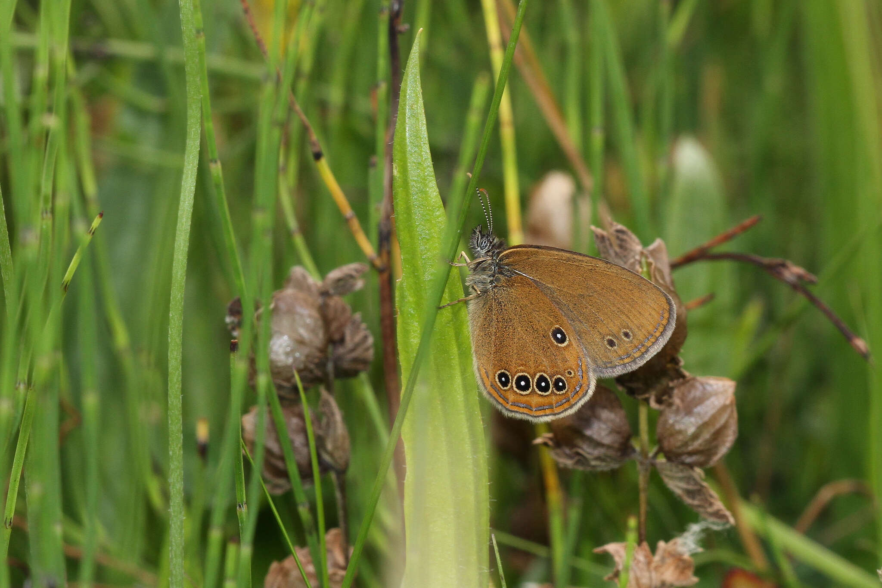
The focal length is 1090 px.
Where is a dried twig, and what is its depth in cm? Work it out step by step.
Pixel: (774, 271)
Edges: (711, 240), (868, 347)
Span in pixels = sqrt((868 - 711)**2 + (347 - 240)**2) = 190 px
Real span ~ 2.0 cm
Depth = focal length * real span / span in pixels = 1090 * 2.0 / 190 = 11.5 cm
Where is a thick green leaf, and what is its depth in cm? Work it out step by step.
Pixel: (692, 232)
Edges: (687, 137), (712, 373)
Span in pixels = sqrt((712 - 687)**2 + (373 - 137)**2) = 237 px
Real span ~ 3.3 cm
Depth = focal length * real span / span in pixels = 1090 * 3.3 / 237 = 15.2 cm
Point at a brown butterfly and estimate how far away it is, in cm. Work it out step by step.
Pixel: (556, 323)
Edges: (451, 302), (672, 331)
Span in pixels = sqrt((672 - 451)**2 + (331 - 302)**2) = 223 px
Real span ~ 2.3 cm
Depth = focal length * real span / span in pixels = 1090 * 2.3 / 223 = 11.2 cm
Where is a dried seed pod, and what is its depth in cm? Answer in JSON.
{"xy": [592, 434], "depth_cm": 10.3}
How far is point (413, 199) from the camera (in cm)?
9.8
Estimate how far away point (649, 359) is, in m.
0.102
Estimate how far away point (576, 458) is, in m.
0.105
